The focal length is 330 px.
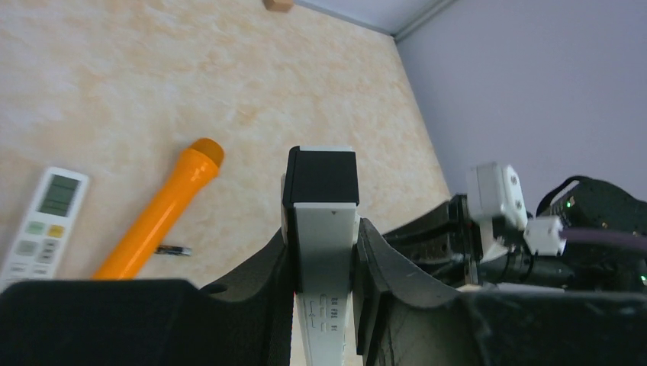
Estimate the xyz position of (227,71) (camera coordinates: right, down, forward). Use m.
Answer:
(-0.154, -0.171, 0.501)

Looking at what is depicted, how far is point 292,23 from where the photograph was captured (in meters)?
0.642

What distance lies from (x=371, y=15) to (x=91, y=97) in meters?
0.699

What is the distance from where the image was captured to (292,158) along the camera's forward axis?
109mm

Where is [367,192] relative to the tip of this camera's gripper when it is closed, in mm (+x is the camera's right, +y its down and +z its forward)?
(74, -1, 485)

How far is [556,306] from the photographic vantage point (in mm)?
34

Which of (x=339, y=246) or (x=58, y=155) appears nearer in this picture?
(x=339, y=246)

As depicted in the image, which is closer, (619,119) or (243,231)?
(243,231)

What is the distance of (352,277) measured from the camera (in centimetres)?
12.4

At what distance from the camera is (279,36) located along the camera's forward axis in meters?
0.604

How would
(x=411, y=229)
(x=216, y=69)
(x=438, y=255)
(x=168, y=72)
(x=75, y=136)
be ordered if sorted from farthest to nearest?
(x=216, y=69)
(x=168, y=72)
(x=75, y=136)
(x=411, y=229)
(x=438, y=255)

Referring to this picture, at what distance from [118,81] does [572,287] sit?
0.532 meters

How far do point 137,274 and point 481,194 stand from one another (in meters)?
0.338

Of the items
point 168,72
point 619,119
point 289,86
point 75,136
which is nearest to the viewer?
point 75,136

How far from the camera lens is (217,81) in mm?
482

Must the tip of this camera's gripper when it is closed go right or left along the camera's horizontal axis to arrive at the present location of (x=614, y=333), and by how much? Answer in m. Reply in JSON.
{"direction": "right", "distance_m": 0.028}

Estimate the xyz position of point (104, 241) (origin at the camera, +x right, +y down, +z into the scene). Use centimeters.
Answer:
(-22.8, 5.9, 33.1)

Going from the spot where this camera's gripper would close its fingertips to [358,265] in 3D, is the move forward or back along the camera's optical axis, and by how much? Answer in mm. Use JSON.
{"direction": "back", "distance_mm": 39}

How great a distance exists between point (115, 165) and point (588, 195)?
452mm

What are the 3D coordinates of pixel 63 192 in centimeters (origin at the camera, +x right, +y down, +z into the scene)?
(-24.9, 0.9, 30.6)

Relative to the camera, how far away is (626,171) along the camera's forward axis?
0.657 meters

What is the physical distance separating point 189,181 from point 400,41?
817mm

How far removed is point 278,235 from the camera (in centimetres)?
12.5

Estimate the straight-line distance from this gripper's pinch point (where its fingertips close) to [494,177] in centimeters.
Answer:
14.7

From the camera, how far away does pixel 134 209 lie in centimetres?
35.8

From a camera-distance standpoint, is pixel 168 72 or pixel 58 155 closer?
pixel 58 155

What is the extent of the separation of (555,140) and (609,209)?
1.892 ft
